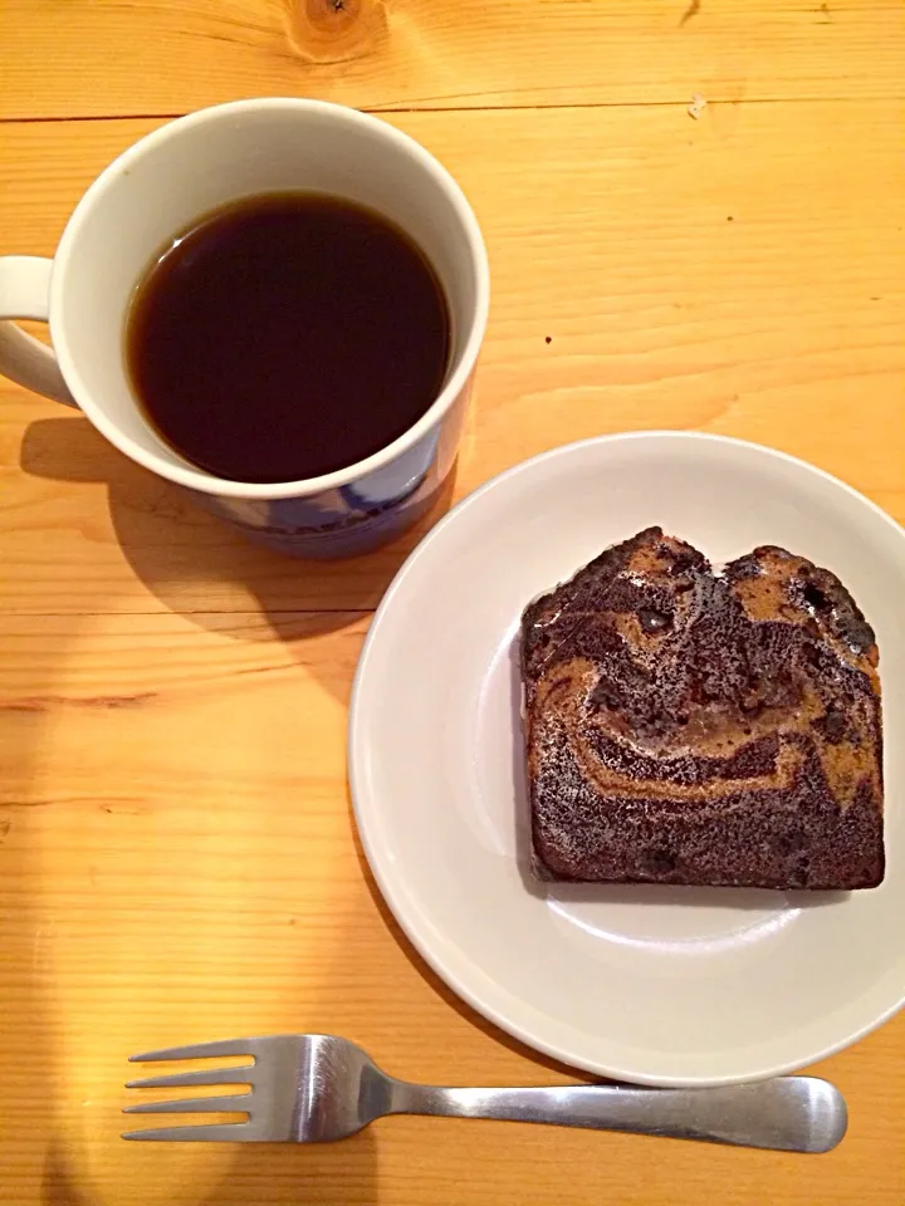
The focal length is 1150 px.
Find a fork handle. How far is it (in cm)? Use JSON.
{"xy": [659, 1111], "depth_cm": 26.9}
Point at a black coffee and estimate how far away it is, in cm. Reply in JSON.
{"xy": [287, 337], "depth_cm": 26.0}
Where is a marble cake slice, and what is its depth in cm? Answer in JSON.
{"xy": [702, 724], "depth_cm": 26.5}
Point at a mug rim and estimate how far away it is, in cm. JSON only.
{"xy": [340, 474], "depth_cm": 22.9}
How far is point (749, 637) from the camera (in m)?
0.27
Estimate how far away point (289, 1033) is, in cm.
28.1
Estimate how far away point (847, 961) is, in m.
0.27
